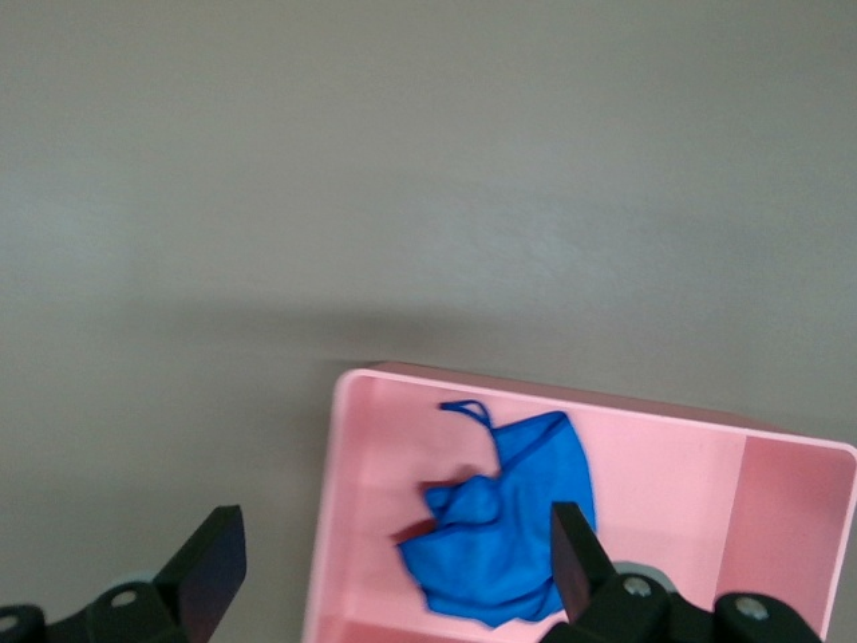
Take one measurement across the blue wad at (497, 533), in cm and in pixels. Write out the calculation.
True size ≈ 15.7 cm
Opposite edges: (472, 617), (532, 417)
Size in the image = √((532 − 472)² + (617 − 417)²) = 209 px
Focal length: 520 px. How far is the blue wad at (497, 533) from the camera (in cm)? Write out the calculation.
Depth = focal length × true size / size in the image = 520 × 15.7 / 209 = 39.1 cm
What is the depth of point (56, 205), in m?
0.41
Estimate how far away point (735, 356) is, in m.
0.41
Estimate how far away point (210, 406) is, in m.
0.42
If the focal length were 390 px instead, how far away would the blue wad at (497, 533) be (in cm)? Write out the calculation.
Depth = focal length × true size / size in the image = 390 × 15.7 / 209 = 29.3 cm
